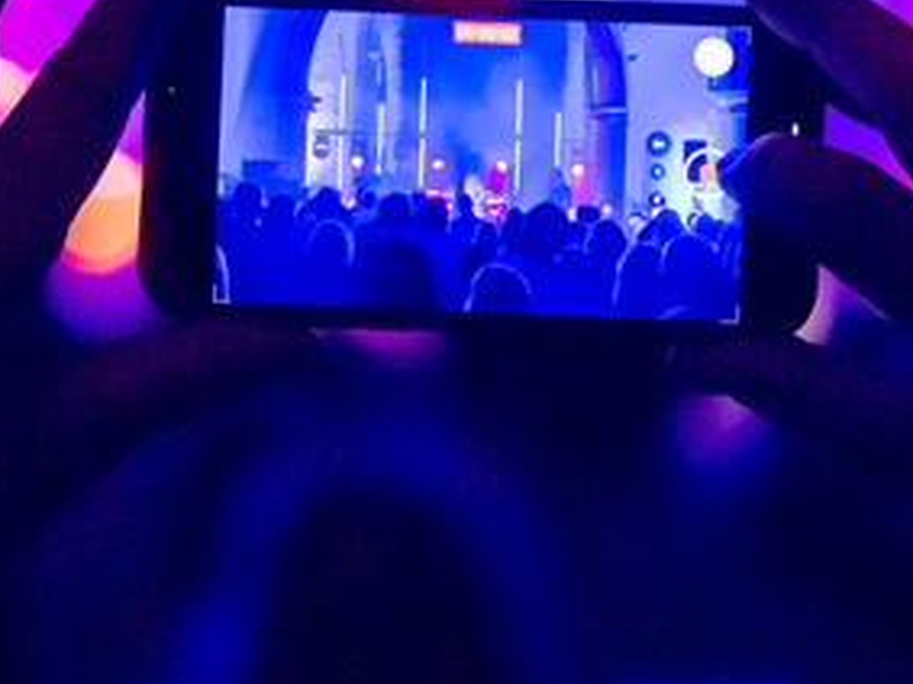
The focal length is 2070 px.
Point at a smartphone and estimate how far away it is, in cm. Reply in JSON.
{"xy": [469, 166], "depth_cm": 42.6}
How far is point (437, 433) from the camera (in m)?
0.488
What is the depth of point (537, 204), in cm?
42.5
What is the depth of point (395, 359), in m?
0.488
